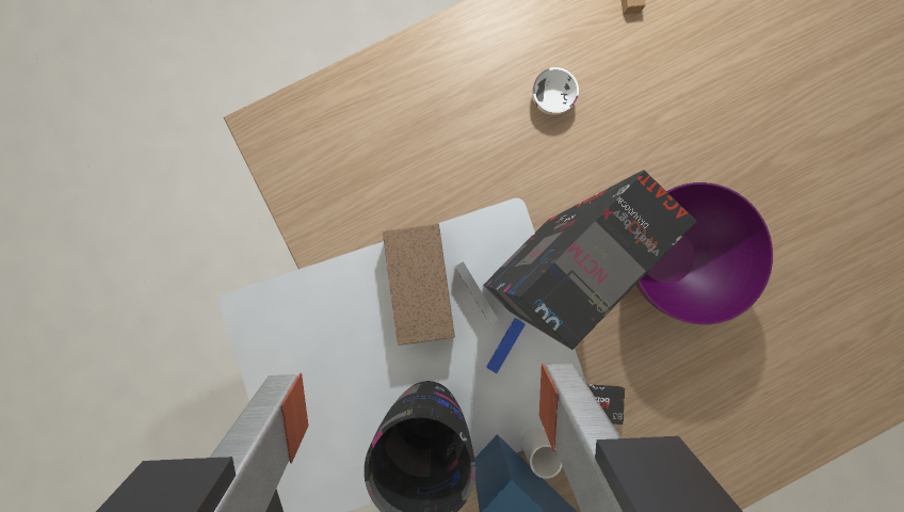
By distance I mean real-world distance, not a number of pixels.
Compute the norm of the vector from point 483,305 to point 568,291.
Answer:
22.6 centimeters
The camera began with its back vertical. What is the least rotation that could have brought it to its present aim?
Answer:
87 degrees
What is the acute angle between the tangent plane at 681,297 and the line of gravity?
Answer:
41 degrees
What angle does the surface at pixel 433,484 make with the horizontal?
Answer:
87 degrees
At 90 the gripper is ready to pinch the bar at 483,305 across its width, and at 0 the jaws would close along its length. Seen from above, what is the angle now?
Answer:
61 degrees
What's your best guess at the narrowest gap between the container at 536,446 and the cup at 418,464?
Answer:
7.6 centimeters
